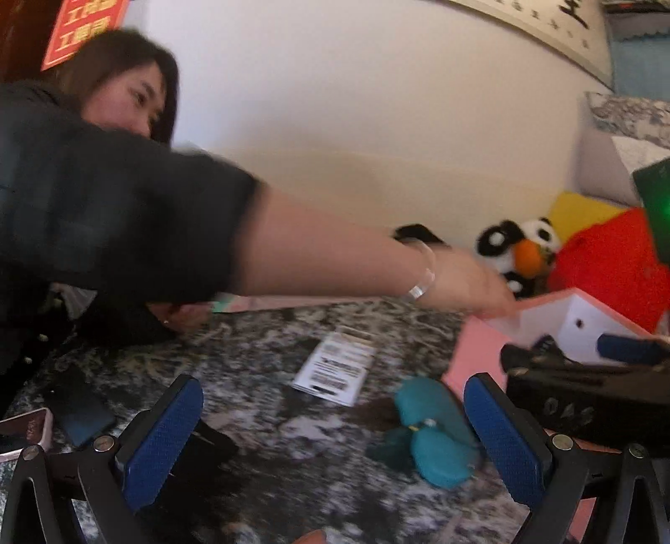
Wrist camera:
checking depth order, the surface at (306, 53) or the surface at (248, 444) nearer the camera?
surface at (248, 444)
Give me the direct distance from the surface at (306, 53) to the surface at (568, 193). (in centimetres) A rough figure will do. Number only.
93
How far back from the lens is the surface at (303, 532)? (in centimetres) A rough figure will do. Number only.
20
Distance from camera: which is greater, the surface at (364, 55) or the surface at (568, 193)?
surface at (568, 193)
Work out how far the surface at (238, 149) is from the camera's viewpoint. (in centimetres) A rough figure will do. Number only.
66
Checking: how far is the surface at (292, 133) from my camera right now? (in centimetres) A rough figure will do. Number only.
66
